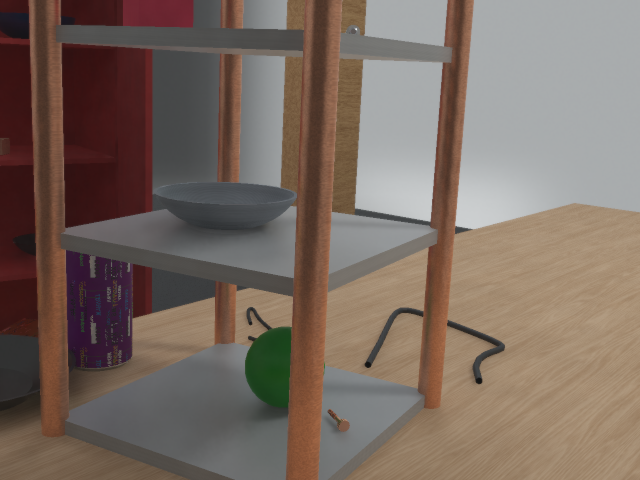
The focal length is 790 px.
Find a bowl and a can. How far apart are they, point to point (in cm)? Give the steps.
Bowl: at (225, 195), depth ≈ 69.8 cm
Can: at (99, 311), depth ≈ 73.6 cm
Gap across the image ≈ 16.1 cm
Depth gap = 73.6 - 69.8 = 3.8 cm
Straight-line distance = √(gap across the image² + depth gap²) = √(16.1² + 3.8²) = 16.5 cm
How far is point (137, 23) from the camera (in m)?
0.57
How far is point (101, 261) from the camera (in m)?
0.73
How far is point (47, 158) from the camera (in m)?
0.57
